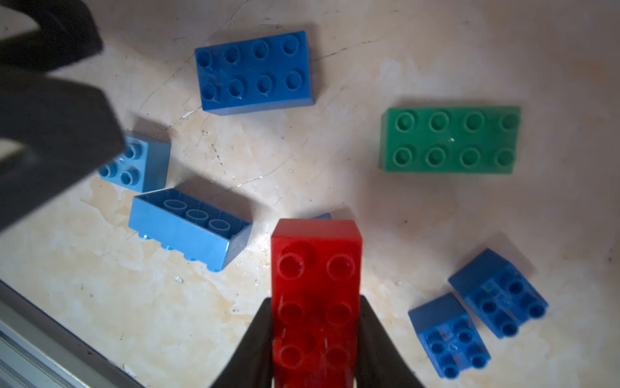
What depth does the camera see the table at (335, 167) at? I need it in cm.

14.2

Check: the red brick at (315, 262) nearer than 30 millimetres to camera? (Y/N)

N

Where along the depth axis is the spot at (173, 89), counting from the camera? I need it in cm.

14.9

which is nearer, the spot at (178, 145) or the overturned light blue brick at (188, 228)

overturned light blue brick at (188, 228)

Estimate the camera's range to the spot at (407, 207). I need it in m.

0.139

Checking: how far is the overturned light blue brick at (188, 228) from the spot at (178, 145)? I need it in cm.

6.2

